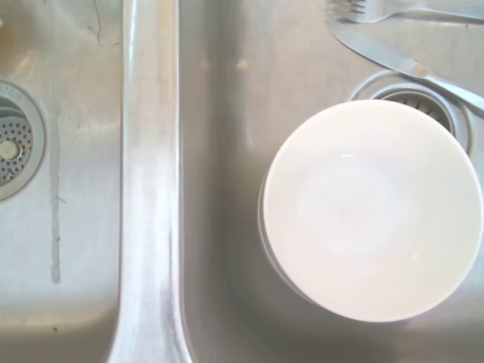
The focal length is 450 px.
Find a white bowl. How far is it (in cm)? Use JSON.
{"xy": [370, 209], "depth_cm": 34.3}
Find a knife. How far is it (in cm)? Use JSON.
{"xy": [401, 61], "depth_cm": 42.6}
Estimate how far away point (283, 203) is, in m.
0.325
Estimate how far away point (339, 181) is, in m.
0.342
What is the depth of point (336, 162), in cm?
34.0
